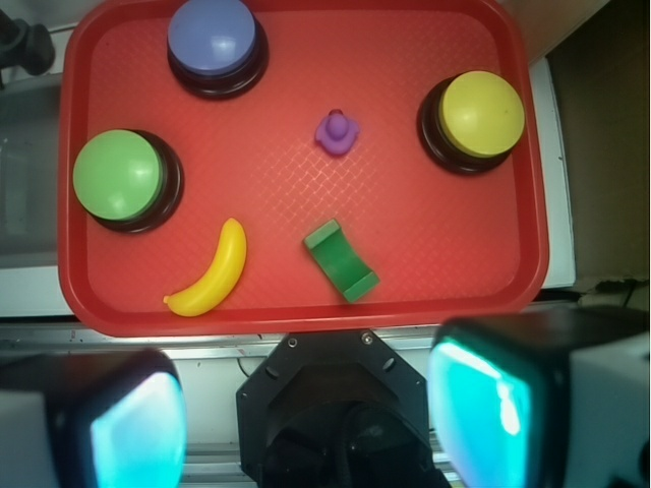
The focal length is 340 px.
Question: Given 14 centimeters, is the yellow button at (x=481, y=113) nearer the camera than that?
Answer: no

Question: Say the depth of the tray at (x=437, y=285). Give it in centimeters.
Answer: 28.7 centimeters

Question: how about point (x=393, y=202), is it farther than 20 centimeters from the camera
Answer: yes

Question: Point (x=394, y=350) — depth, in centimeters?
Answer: 27.3 centimeters

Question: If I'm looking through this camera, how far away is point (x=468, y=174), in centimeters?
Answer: 29.3 centimeters

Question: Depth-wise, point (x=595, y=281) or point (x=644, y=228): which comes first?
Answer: point (x=644, y=228)

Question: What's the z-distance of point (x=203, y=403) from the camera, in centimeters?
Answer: 28.0 centimeters

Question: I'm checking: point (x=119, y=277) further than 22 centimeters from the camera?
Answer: yes

